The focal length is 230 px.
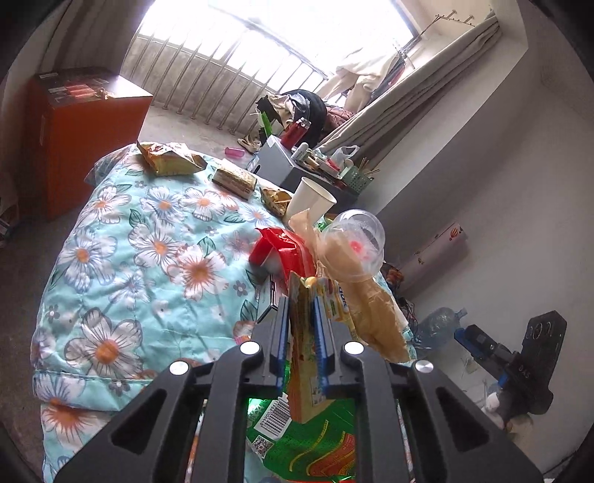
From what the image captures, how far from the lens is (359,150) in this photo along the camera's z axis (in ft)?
4.582

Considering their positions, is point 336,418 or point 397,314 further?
point 397,314

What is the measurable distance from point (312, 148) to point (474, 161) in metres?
1.298

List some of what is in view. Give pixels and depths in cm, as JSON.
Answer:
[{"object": "yellow snack packet", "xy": [303, 372], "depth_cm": 10.5}]

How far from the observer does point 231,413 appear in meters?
0.047

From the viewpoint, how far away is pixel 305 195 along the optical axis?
1.218 ft

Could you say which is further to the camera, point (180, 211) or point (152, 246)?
point (180, 211)

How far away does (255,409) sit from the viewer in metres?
0.143

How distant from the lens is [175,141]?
4.279ft

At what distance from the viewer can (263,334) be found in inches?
3.45

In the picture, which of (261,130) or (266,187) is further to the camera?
(261,130)

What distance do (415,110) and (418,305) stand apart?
1486mm

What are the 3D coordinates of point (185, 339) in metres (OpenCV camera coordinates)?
(-0.097, 0.077, 0.171)

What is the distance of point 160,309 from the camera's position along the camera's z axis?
0.171 metres

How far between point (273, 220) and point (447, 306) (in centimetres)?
170.4

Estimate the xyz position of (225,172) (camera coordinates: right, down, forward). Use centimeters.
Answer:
(-11.8, -12.9, 34.8)

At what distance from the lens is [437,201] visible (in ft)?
5.123

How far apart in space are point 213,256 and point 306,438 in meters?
0.209
